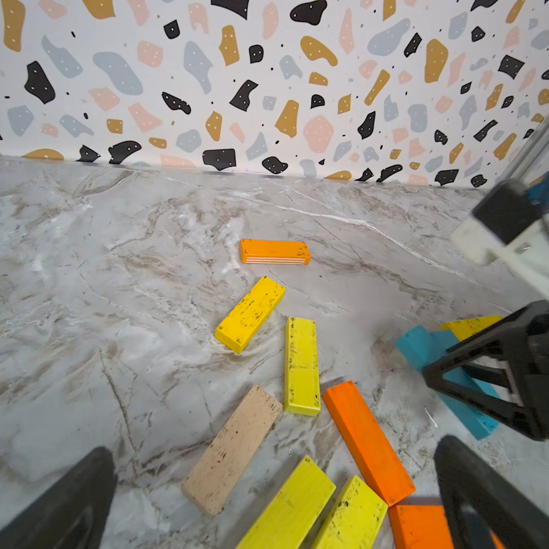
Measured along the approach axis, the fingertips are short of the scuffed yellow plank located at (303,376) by 149 millimetres.
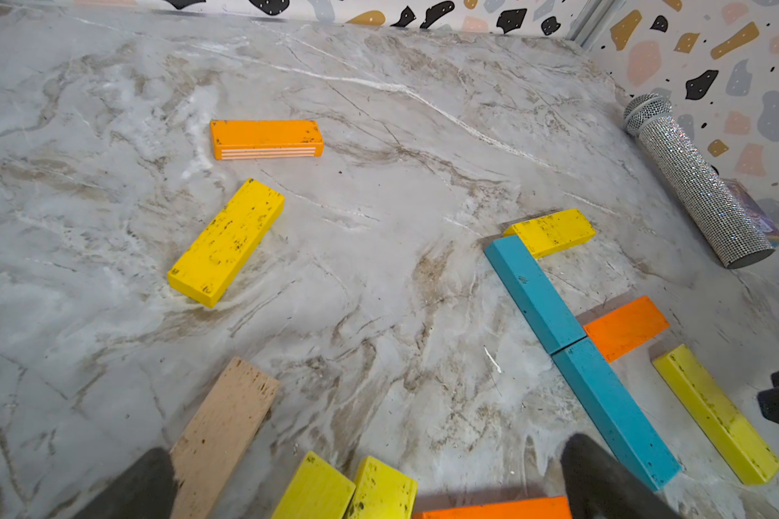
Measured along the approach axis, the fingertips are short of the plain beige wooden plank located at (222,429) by 63 millimetres.
